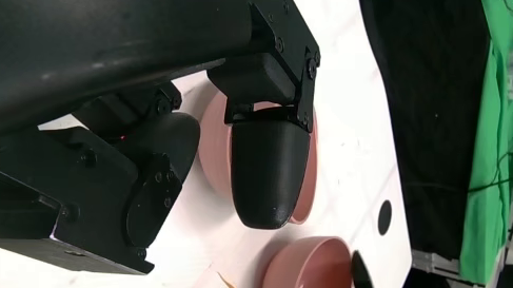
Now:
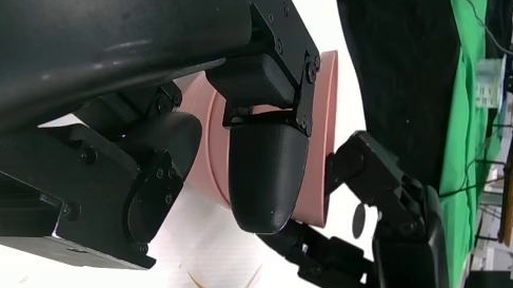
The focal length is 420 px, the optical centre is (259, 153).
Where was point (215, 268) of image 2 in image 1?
[243, 267]
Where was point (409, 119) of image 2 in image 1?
[438, 114]
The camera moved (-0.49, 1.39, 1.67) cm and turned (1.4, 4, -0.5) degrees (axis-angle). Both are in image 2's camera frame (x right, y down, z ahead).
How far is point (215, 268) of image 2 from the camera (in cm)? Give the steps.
Match in image 1: (243, 267)
Lens distortion: small
With the camera's turn undone = (243, 267) rotated by (-1.4, -4, 0.5) degrees = (212, 278)
Disparity in y = 278 - 268 = 10 px
Pixels from centre = 278 - 153 = 125 px
Depth = (focal length * move down - pixels from centre * move ahead) / disparity = (420 * 1.39 - 125 * 1.67) / 10 = (583.8 - 208.75) / 10 = 375.05 / 10 = 37.5 cm
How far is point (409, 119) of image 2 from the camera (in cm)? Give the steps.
Match in image 1: (438, 114)
Lens distortion: small
With the camera's turn undone = (438, 114) rotated by (-1.4, -4, 0.5) degrees = (404, 127)
Disparity in y = 127 - 119 = 8 px, too small to triangulate
Depth ≈ 92.5 cm
